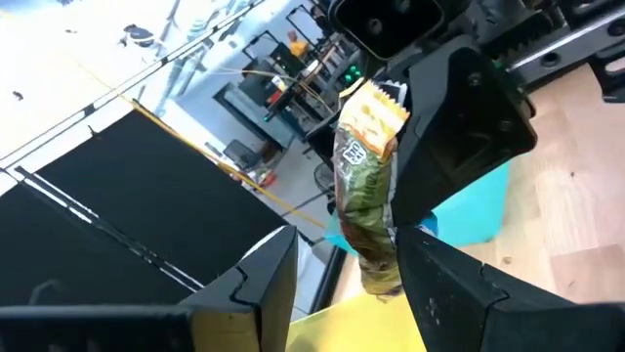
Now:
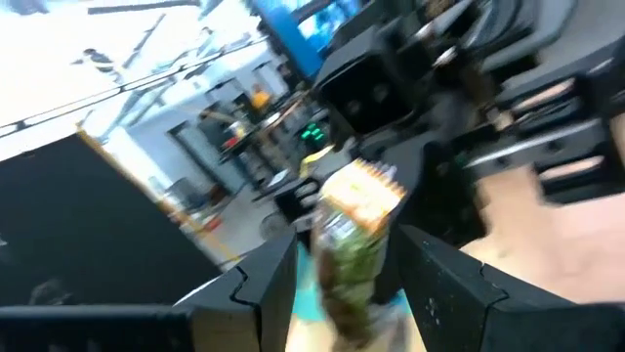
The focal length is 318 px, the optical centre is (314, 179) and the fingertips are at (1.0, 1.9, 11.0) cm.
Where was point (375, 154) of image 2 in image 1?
[403, 76]
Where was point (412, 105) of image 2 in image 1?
[441, 10]
